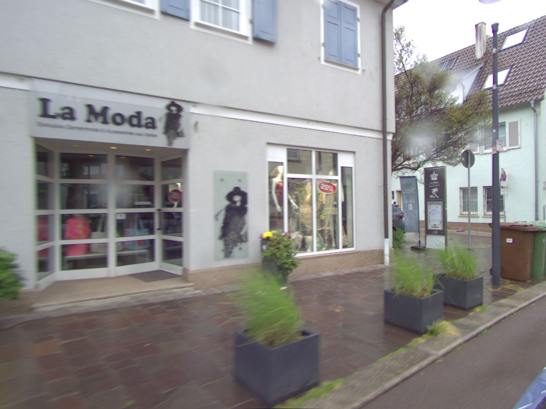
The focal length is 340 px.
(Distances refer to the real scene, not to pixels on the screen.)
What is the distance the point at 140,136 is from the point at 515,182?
17435 millimetres

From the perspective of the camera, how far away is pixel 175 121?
5.48 meters

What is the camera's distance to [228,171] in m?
6.00

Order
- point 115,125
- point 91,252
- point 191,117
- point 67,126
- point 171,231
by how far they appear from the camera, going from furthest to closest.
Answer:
1. point 171,231
2. point 91,252
3. point 191,117
4. point 115,125
5. point 67,126

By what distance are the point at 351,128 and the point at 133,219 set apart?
550cm

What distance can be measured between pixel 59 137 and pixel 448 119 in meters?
10.4

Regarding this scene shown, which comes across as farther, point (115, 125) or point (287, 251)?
point (287, 251)

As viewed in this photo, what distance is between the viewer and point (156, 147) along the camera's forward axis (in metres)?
5.57

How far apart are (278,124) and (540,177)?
1472 cm

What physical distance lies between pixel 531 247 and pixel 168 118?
7020 mm

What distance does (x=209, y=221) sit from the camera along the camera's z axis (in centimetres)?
580

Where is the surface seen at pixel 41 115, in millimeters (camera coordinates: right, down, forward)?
(-3094, -1154, 4627)

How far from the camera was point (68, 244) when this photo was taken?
20.0 ft

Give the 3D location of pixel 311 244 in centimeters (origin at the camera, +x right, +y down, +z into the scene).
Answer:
(82, 84, 728)

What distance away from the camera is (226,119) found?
5.99 m

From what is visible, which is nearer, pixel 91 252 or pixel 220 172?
pixel 220 172

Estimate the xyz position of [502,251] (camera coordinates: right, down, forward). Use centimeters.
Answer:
(452, 88, 652)

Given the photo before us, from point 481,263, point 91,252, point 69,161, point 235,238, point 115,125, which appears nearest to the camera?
point 115,125

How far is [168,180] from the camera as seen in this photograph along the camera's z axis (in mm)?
6546

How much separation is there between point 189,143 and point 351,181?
3.87 m

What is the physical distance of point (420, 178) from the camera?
11.2 metres

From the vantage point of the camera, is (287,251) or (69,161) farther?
(69,161)

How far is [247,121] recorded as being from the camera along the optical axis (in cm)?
619
